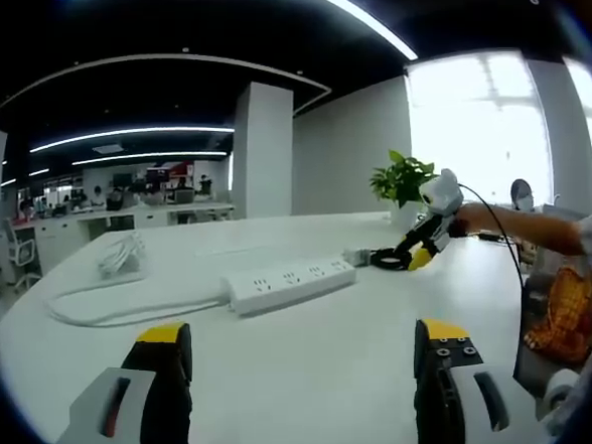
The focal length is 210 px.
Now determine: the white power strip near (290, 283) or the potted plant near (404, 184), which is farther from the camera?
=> My answer is the potted plant.
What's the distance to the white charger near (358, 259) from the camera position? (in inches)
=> It's 16.2 inches away.
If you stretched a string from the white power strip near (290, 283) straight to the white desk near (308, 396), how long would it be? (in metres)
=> Roughly 0.171 metres in a straight line.
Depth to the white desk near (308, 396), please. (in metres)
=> About 0.117 metres.
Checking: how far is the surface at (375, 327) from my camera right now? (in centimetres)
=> Maybe 20.3 centimetres.
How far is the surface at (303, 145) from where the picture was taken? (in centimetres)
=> That's 389.1 centimetres.
